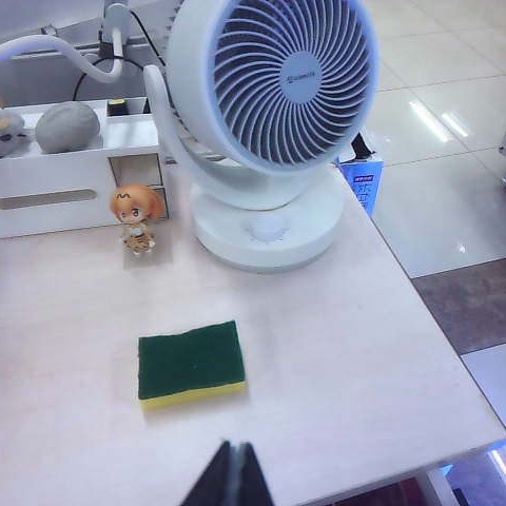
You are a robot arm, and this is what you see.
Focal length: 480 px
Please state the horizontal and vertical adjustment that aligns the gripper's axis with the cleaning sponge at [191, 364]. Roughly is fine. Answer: You'd move 9 centimetres left and 25 centimetres down.
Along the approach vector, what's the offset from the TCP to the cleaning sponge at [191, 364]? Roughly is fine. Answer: The cleaning sponge at [191, 364]: 30 centimetres.
